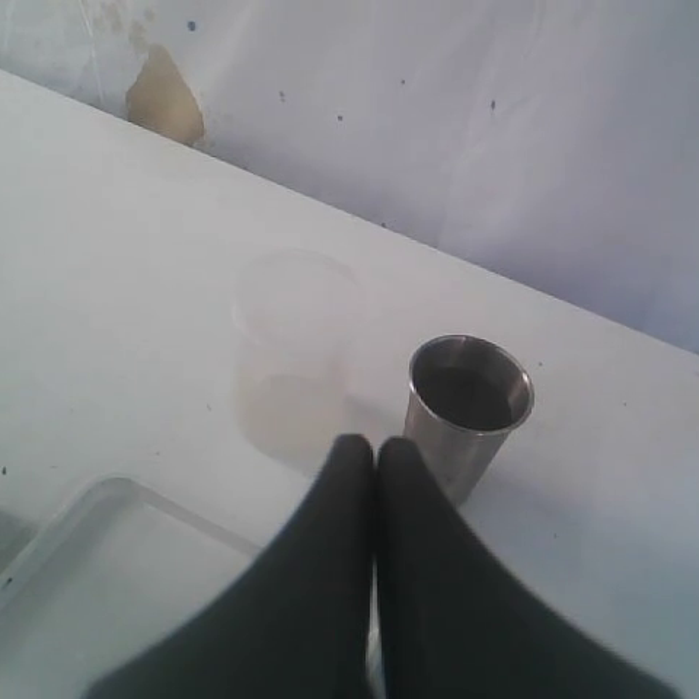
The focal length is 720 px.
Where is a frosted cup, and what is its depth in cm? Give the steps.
Pixel: (297, 297)
Edges: (276, 456), (305, 251)
Apparent size = sqrt((305 - 276)^2 + (456 - 251)^2) = 207 px
Real size: about 16.8 cm
Depth = focal length * real size / apparent size = 720 * 16.8 / 207 = 58.4 cm
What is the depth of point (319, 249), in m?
0.793
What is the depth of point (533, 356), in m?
0.715
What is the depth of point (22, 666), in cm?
44.2
